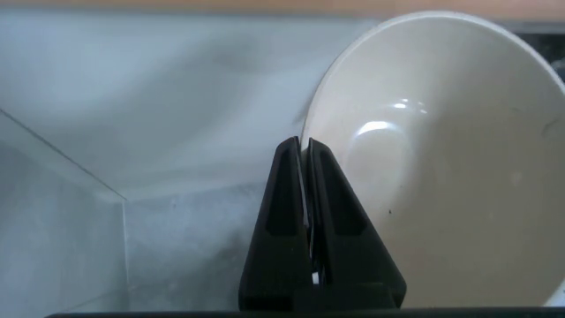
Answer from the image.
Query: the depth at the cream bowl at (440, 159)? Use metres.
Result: 0.172 m from the camera.
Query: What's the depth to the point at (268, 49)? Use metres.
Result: 0.225 m or so.
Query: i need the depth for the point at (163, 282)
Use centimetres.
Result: Somewhere near 79.8 cm.
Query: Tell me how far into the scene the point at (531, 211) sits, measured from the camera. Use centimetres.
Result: Close to 14.1 cm.
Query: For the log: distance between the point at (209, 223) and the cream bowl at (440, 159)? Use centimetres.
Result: approx 79.1 cm
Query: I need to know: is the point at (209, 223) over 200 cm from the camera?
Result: No
